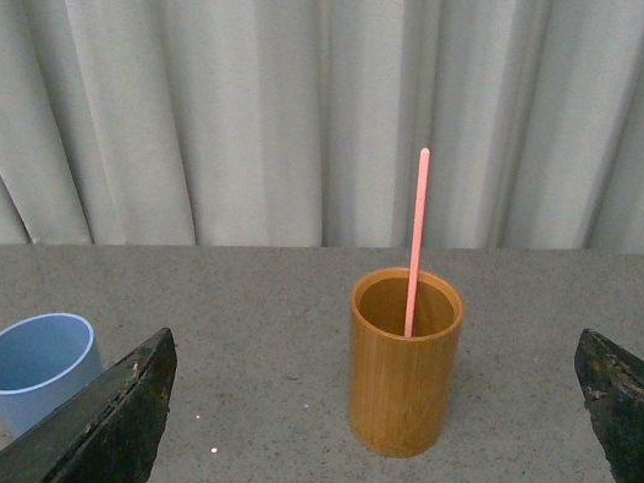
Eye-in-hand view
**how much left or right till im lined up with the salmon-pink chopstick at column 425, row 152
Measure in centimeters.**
Measured left/right from the fingertips, the salmon-pink chopstick at column 425, row 152 sits 6.7 cm to the right.

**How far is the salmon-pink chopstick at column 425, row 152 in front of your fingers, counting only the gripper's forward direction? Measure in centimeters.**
For the fingertips to be even with the salmon-pink chopstick at column 425, row 152, the arm must advance 28.0 cm.

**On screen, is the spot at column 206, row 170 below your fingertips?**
No.

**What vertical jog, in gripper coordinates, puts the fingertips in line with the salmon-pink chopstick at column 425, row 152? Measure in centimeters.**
For the arm to point straight at the salmon-pink chopstick at column 425, row 152, its up/down shift in gripper coordinates is 6.5 cm down.

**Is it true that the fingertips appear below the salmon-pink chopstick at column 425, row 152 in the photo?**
Yes.

